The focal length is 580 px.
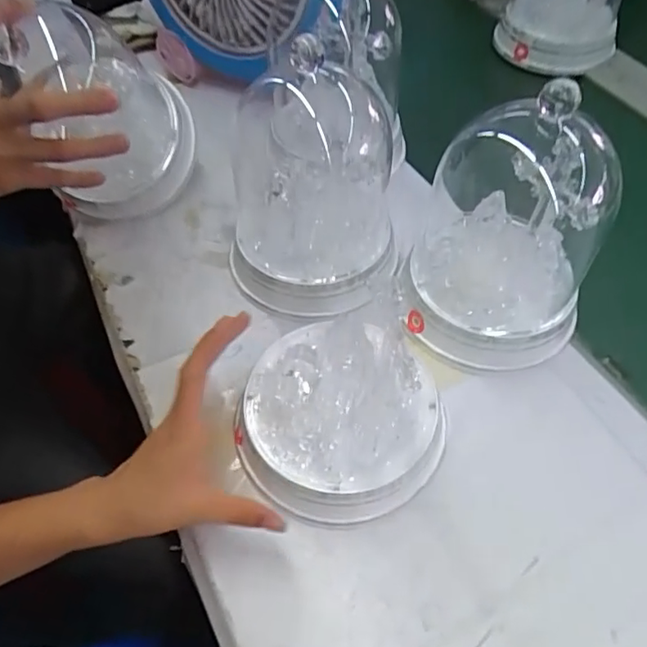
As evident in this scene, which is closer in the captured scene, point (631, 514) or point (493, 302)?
point (631, 514)

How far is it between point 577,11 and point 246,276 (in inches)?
21.42

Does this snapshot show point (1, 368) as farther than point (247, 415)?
Yes

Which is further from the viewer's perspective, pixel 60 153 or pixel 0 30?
pixel 60 153

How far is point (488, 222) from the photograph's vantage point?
1.592ft

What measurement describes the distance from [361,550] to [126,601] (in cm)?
44.2

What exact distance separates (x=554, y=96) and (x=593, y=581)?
305mm

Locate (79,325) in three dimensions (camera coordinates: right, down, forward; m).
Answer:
(-0.353, 0.004, 0.843)

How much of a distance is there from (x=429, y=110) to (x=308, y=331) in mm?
603

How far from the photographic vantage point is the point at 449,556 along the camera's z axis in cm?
38.6

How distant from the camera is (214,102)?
70.7cm

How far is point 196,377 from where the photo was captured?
355 millimetres

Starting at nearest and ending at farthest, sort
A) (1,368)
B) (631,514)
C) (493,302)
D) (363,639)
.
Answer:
(363,639)
(631,514)
(493,302)
(1,368)

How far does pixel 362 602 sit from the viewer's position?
0.371 meters

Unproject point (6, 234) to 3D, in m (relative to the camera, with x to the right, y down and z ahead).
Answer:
(-0.460, -0.129, 0.843)

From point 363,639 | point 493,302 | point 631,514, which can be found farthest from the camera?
point 493,302

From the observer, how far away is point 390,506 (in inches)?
15.48

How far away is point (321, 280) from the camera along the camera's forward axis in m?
0.488

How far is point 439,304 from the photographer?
470 mm

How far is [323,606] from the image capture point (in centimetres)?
36.9

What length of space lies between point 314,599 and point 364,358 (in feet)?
0.543

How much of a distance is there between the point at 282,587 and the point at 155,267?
1.026ft

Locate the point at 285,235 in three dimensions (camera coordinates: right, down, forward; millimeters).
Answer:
(-33, -77, 509)
